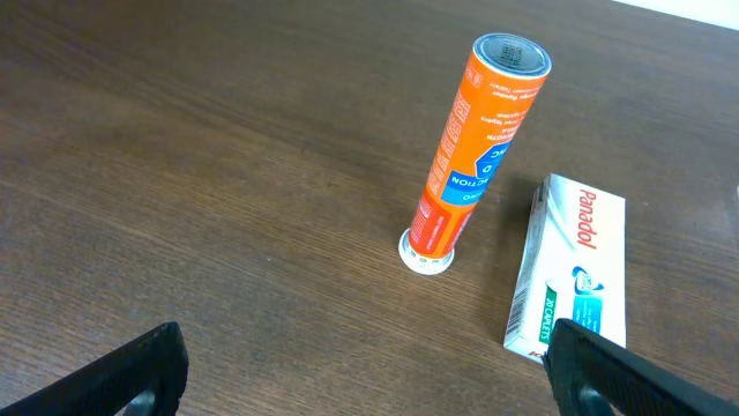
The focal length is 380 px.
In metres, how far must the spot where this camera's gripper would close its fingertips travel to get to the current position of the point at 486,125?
0.09

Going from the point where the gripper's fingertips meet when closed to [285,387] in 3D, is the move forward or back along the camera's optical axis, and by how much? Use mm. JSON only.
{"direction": "forward", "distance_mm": 91}

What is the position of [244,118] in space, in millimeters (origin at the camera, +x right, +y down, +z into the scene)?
(-100, -71, 295)

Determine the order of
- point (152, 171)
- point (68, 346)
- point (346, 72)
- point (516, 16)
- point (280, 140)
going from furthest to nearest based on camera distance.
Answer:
point (516, 16)
point (346, 72)
point (280, 140)
point (152, 171)
point (68, 346)

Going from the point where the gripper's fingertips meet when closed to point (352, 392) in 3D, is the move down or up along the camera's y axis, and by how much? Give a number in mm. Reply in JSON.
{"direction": "down", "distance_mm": 58}

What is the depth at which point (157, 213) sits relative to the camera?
23.7cm

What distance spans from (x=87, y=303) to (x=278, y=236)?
10.7cm

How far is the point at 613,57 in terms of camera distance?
40.8 cm

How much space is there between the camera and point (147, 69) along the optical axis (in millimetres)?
318

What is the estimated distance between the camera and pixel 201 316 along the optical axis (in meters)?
0.20

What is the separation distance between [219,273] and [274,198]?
0.06 metres

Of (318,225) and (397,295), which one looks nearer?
(397,295)

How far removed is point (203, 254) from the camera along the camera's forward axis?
22.4 cm

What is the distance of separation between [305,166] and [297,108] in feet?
0.21

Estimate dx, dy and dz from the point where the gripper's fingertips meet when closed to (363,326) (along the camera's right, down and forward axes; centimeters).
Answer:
(-0.3, 3.1, 11.3)

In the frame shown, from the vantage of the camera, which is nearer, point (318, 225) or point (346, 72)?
point (318, 225)

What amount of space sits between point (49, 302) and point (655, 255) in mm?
373

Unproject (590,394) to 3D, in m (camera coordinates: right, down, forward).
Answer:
(0.048, 0.041, 0.082)

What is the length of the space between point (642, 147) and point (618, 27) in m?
0.22

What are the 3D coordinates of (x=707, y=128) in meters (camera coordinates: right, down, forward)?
(0.315, -0.075, 0.347)

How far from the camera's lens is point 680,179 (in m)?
0.30

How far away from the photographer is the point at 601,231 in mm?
226

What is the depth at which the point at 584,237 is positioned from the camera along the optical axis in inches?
8.77

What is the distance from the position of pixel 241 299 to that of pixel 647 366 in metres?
0.19

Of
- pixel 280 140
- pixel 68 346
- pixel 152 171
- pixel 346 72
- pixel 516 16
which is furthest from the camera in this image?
pixel 516 16

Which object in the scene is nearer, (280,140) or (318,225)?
(318,225)

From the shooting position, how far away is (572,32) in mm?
430
